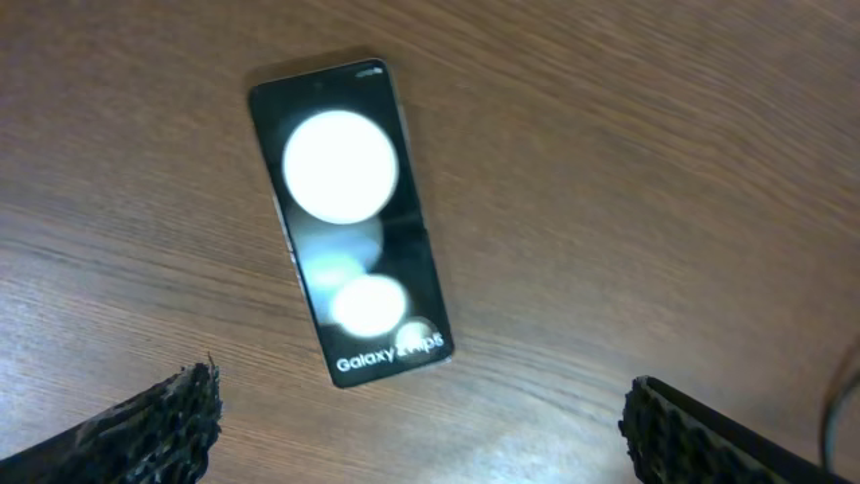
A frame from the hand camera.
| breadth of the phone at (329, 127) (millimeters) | 71 |
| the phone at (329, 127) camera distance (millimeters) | 216 |
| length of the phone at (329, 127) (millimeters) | 163 |
